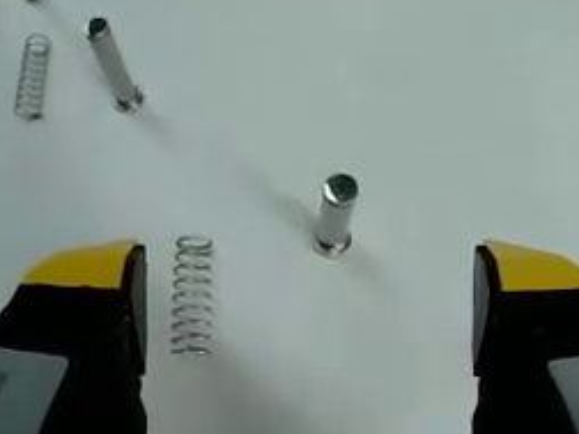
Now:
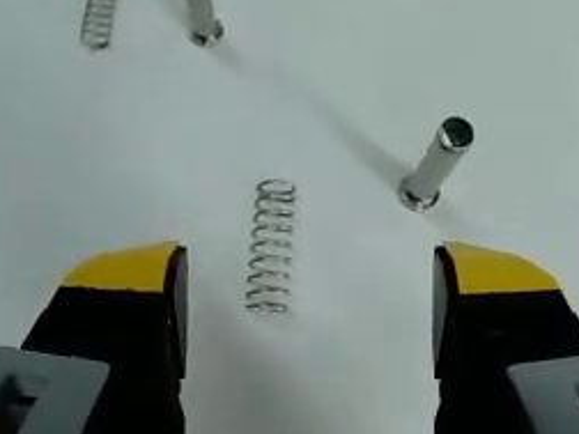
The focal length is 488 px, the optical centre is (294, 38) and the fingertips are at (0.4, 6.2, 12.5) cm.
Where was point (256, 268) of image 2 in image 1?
[178, 316]
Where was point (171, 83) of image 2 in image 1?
[99, 150]
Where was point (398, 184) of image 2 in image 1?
[310, 233]
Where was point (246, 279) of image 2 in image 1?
[170, 326]
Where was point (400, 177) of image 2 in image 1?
[311, 227]
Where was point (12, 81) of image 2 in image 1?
out of view
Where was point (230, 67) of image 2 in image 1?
[153, 132]
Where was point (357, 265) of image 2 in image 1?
[274, 309]
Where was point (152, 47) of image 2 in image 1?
[81, 115]
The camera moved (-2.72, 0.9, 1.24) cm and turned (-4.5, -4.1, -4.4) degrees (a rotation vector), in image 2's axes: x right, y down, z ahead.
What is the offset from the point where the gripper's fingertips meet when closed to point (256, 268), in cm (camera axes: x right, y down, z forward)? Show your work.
Match in image 1: (178, 316)
Lens distortion: too large to triangulate
Depth ~ 17.0 cm
Right of the camera ~ -1.5 cm
Down from the camera ~ 8.8 cm
Offset = (right, down, depth) - fingertips = (-1.5, 8.8, 17.0) - (0.4, 6.2, 12.5) = (-1.9, 2.6, 4.5) cm
If I closed now, would that point be between the fingertips? no
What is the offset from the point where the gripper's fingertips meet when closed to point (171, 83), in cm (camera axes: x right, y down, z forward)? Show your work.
Match in image 1: (99, 150)
Lens distortion: too large to triangulate
Depth ~ 22.1 cm
Right of the camera ~ -5.8 cm
Down from the camera ~ 2.1 cm
Offset = (right, down, depth) - fingertips = (-5.8, 2.1, 22.1) - (0.4, 6.2, 12.5) = (-6.2, -4.1, 9.6) cm
If I closed now, would that point be between the fingertips? no
